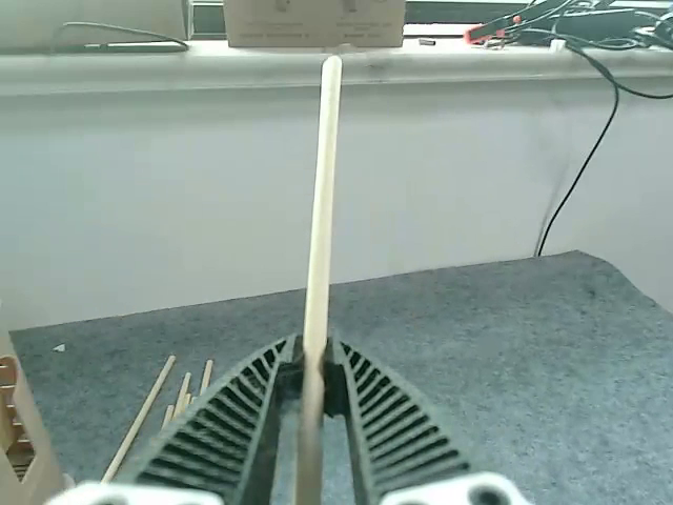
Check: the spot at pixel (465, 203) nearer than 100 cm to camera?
yes
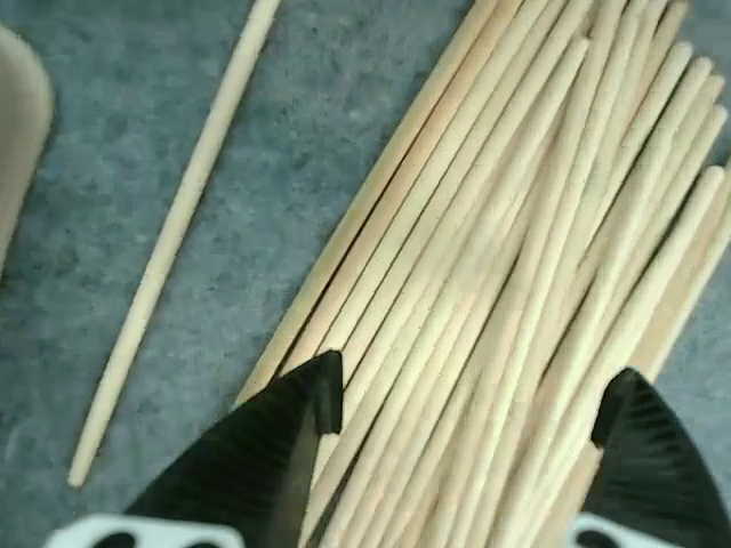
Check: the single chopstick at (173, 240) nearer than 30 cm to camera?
yes
